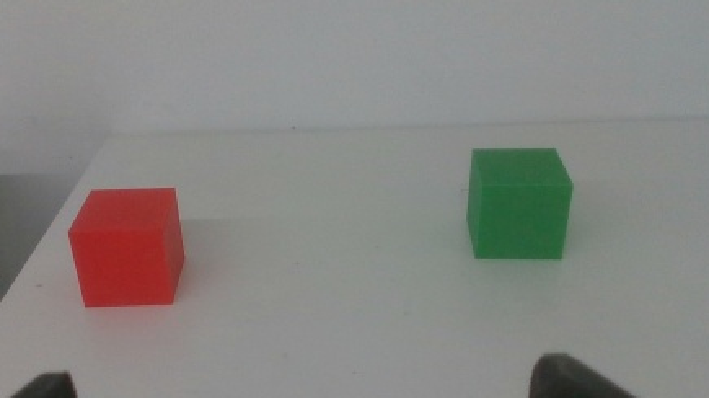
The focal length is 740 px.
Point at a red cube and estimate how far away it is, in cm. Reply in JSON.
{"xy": [126, 230], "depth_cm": 41.3}
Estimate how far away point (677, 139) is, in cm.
60.0
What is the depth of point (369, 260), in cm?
46.7
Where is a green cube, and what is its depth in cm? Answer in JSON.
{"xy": [520, 188], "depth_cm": 43.9}
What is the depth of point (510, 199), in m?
0.444
